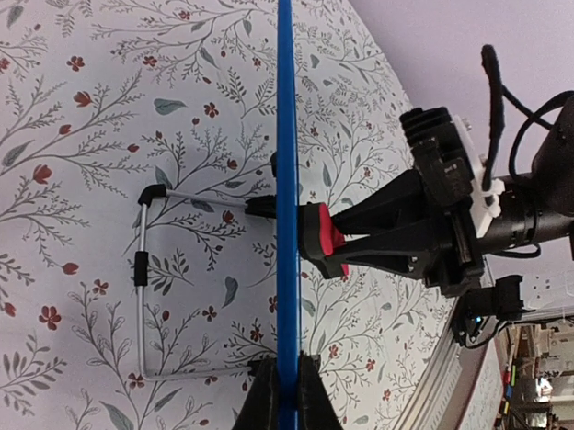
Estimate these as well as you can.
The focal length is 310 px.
By my estimate, the surface at column 215, row 67 is 12.2 inches from the camera.
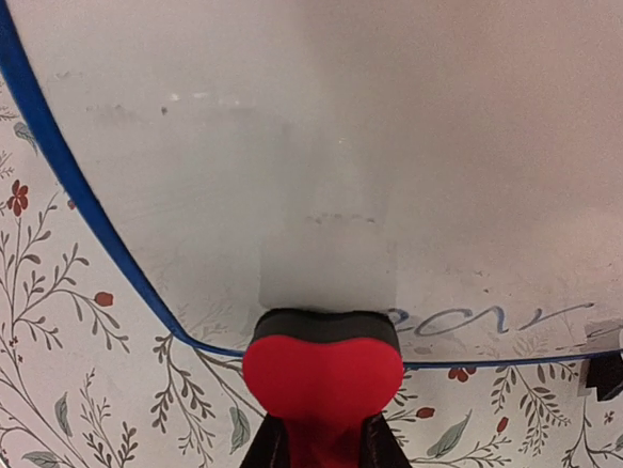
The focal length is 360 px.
By my estimate, the surface at column 142, row 286 is 3.4 inches from the camera.
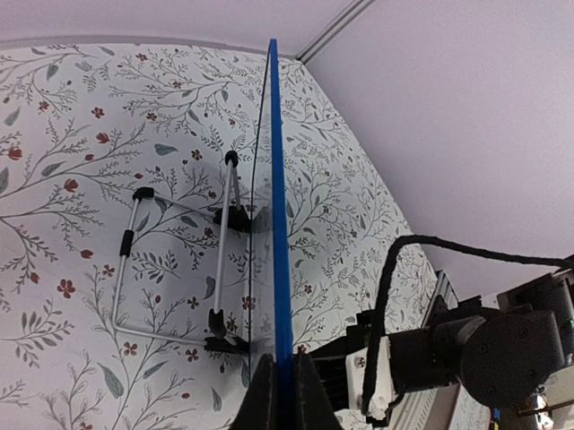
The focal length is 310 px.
By my estimate, the surface at column 82, row 310 is 8.6 inches from the camera.
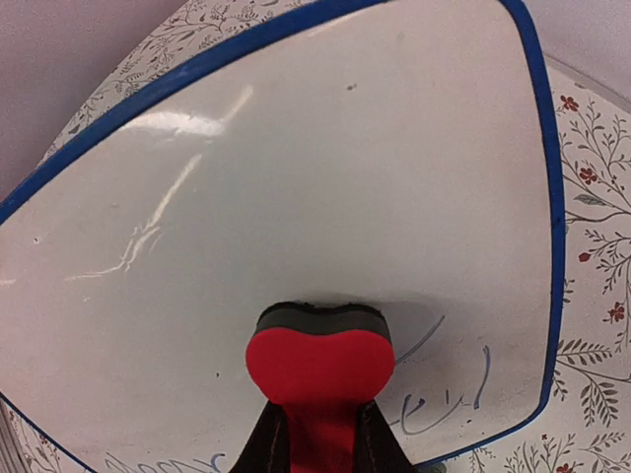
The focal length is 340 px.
By my estimate, the surface at column 262, row 223 is 3.5 inches from the camera.
